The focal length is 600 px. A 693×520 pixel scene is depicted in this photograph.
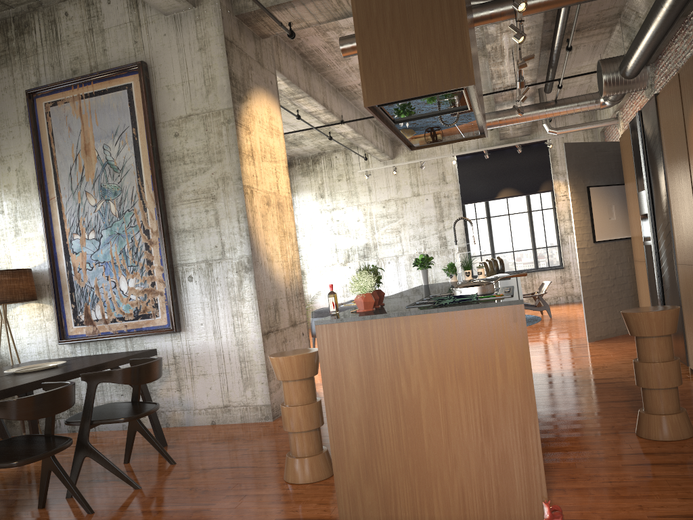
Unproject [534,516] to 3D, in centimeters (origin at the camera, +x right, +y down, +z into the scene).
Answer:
(106, 134, 339)

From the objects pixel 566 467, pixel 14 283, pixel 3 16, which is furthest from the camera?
pixel 3 16

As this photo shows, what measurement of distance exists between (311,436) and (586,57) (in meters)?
10.8

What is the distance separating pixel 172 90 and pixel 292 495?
187 inches

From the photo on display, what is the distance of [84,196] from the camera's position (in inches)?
281

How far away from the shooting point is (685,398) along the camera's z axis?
5.52m

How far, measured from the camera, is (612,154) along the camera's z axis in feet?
31.9

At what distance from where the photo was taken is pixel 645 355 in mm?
4551

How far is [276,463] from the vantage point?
16.7ft

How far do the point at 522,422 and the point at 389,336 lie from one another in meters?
0.90

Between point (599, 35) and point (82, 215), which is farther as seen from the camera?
point (599, 35)

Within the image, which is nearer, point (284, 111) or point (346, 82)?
point (346, 82)

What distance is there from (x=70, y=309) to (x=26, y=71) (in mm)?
2970

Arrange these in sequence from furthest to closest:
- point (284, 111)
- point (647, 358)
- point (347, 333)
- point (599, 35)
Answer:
point (284, 111) > point (599, 35) > point (647, 358) > point (347, 333)

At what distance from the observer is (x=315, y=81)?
10782 mm

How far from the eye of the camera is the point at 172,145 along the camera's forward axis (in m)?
6.86

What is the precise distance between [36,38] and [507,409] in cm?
711

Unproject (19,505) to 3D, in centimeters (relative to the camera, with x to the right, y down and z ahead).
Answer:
(-264, 182, 484)

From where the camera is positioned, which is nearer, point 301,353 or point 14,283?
point 301,353

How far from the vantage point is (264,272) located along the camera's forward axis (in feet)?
22.7

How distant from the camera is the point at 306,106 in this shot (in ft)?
36.1

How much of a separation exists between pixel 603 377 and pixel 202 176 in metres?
5.08

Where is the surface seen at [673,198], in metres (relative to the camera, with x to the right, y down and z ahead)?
(3.41, -0.84, 6.27)
